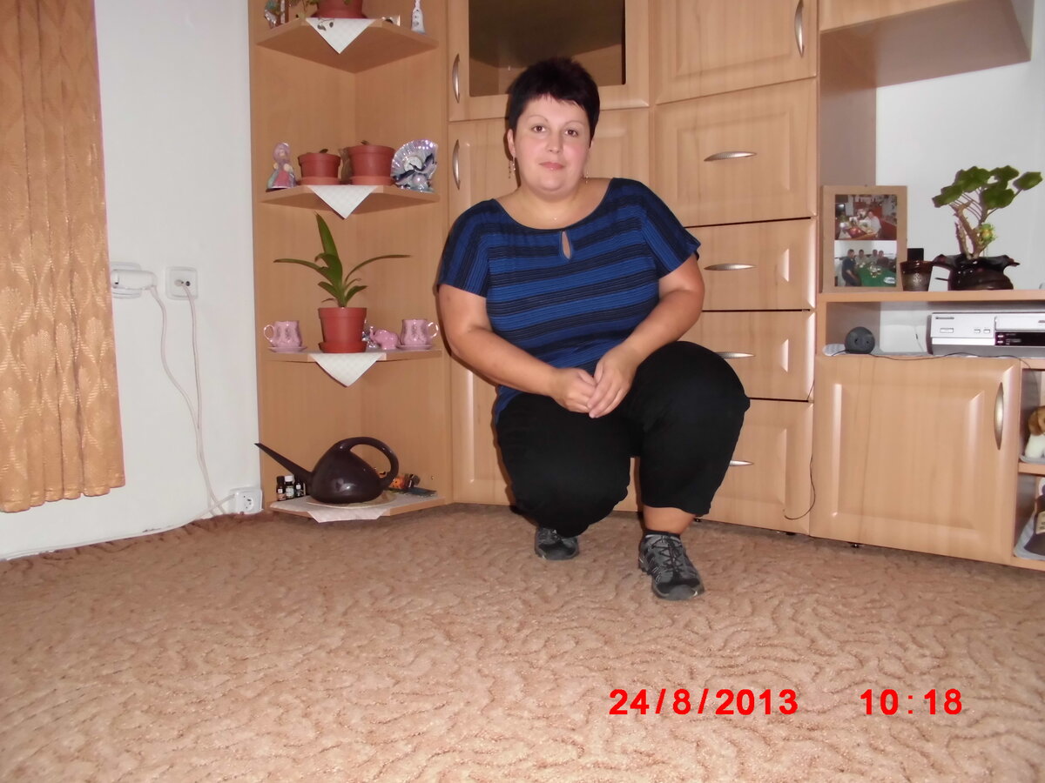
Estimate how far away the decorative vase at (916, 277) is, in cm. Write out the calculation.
Endpoints: (900, 275), (931, 275)
True size ≈ 6.8 cm
Size in the image = 931 - 900 = 31 px
Focal length ≈ 780 px
Depth = focal length × true size / size in the image = 780 × 6.8 / 31 = 171.1 cm
